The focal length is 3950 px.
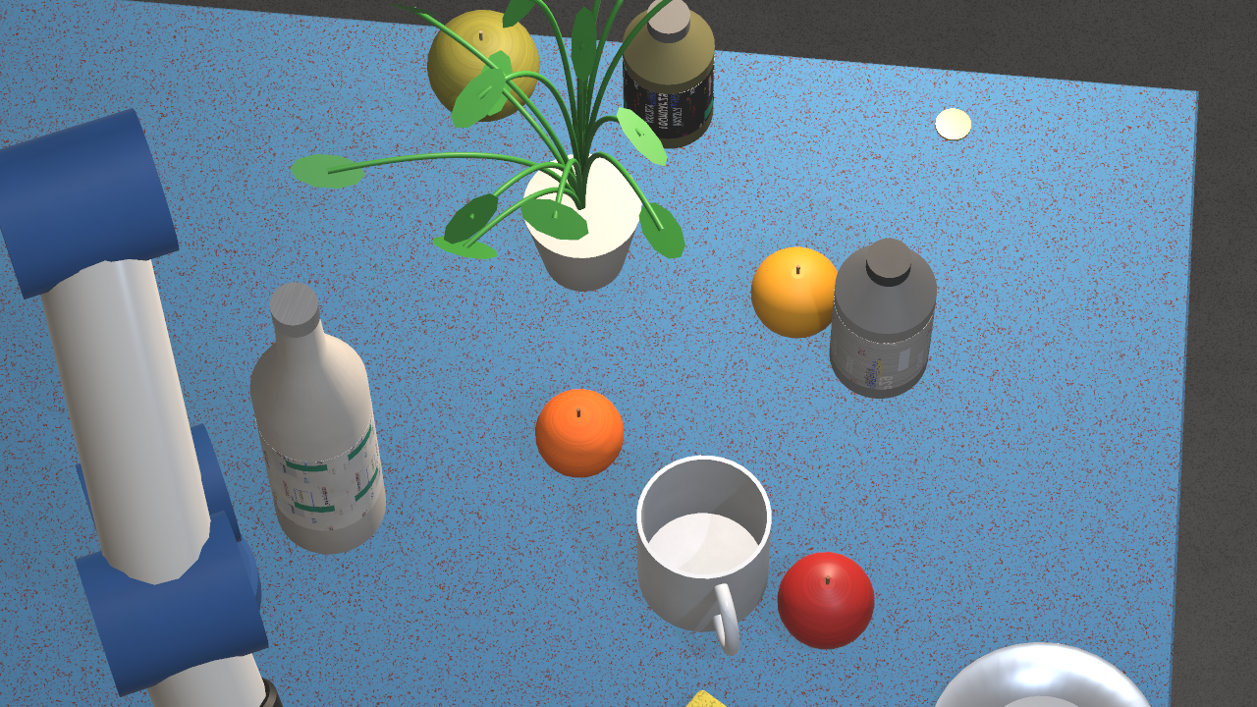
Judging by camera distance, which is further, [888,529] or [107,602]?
[888,529]

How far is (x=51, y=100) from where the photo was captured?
285.5cm

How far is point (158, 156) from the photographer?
2.83m

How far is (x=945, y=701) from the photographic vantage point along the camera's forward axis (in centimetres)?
262.8

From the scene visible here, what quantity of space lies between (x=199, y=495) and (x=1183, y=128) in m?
0.97

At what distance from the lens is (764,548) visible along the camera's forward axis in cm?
260.1

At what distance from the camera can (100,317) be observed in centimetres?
208.7

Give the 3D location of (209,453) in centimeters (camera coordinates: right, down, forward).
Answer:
(-26.6, 6.3, 251.0)

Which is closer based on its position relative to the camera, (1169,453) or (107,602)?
(107,602)

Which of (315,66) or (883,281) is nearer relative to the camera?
(883,281)

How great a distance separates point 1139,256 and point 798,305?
0.26m

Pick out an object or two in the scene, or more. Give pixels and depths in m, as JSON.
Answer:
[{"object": "bottle", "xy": [671, 74], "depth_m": 2.748}]

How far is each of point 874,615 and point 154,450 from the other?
70.7 cm

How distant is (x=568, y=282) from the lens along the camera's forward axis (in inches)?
108.99

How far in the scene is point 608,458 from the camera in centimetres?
268.7

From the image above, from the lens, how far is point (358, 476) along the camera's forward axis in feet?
8.56

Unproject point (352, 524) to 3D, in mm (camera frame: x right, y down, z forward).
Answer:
(-186, 115, 2662)

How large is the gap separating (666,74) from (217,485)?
468 millimetres
